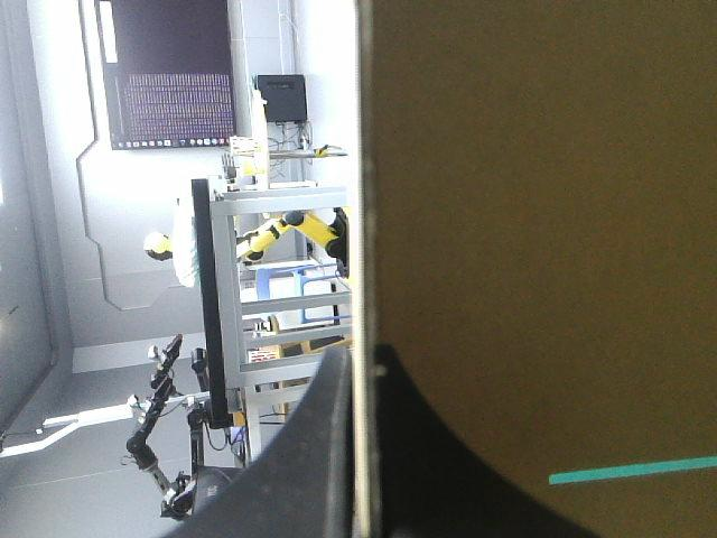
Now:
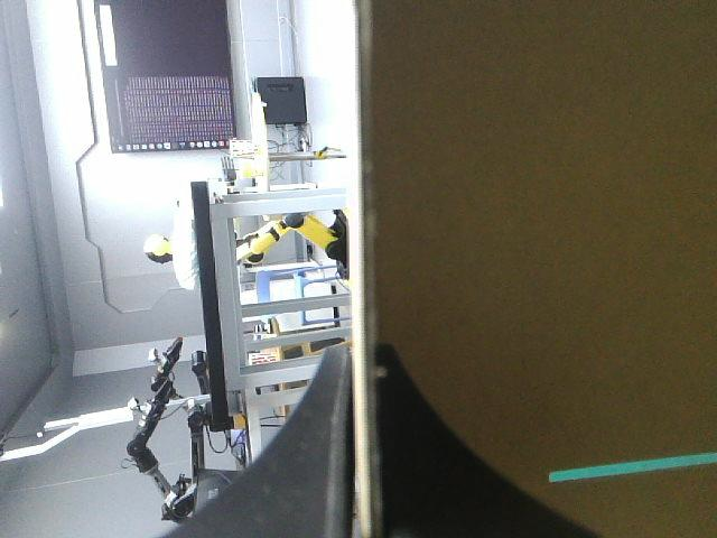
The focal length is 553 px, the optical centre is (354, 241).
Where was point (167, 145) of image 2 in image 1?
[167, 142]
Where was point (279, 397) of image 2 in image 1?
[279, 394]
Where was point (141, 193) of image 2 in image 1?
[141, 190]
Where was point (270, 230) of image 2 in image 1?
[270, 228]
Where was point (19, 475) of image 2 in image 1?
[19, 472]
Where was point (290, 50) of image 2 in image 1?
[291, 48]
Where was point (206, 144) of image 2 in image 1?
[206, 141]
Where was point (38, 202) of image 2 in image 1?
[38, 199]
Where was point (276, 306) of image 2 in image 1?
[276, 304]
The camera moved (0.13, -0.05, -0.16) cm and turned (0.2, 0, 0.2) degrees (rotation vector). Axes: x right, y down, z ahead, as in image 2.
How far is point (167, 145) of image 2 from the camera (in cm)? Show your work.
In image 1: (167, 142)
Lens distortion: small
Corrected for the turn = (167, 142) rotated by (-0.2, 0, -0.2) degrees = (167, 145)
Disparity in x = 167 - 167 = 0 px, too small to triangulate
Depth ≈ 563.0 cm
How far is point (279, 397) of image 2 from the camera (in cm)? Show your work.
In image 1: (279, 394)
Lens distortion: small
Corrected for the turn = (279, 394) rotated by (-0.2, 0, -0.2) degrees = (279, 396)
Disparity in y = 396 - 397 = -1 px, too small to triangulate
Depth ≈ 201.0 cm
